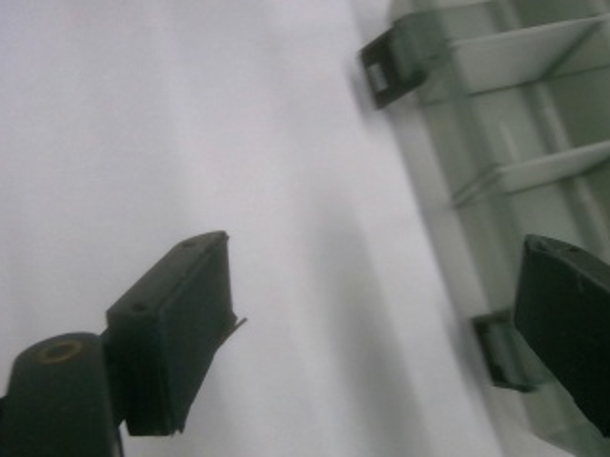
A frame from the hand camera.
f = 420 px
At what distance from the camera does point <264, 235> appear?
~16.4 centimeters.

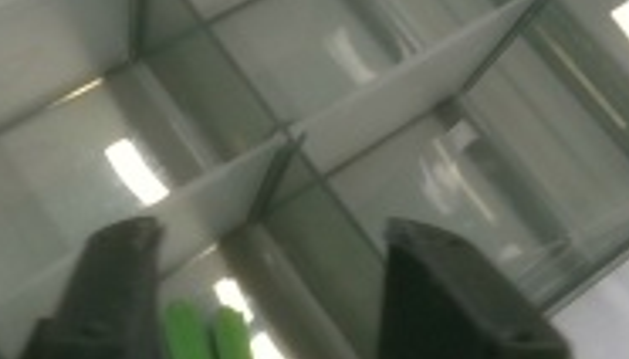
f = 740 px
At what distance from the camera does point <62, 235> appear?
~15.0 centimeters.

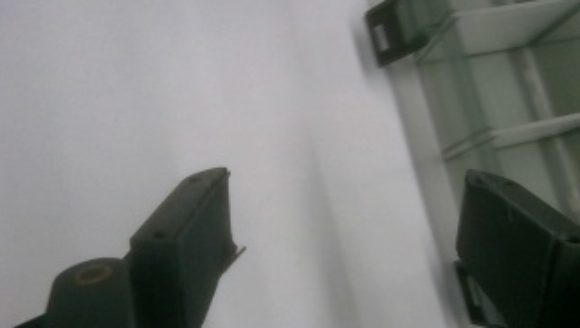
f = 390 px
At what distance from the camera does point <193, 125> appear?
~17.3 centimeters.

